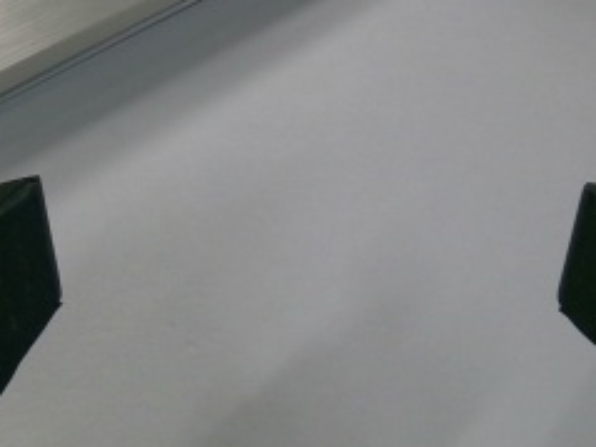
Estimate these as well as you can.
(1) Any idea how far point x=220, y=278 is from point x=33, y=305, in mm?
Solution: 97 mm or so.
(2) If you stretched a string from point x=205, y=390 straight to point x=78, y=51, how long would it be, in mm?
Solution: Close to 167 mm.
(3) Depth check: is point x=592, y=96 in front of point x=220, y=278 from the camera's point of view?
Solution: No.
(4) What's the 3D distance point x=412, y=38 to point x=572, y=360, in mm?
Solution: My estimate is 164 mm.
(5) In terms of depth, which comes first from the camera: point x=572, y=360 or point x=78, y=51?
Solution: It looks like point x=572, y=360 is nearer.
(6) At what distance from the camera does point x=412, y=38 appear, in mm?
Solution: Around 262 mm.
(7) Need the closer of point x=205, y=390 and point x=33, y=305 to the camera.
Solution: Point x=33, y=305 is in front.
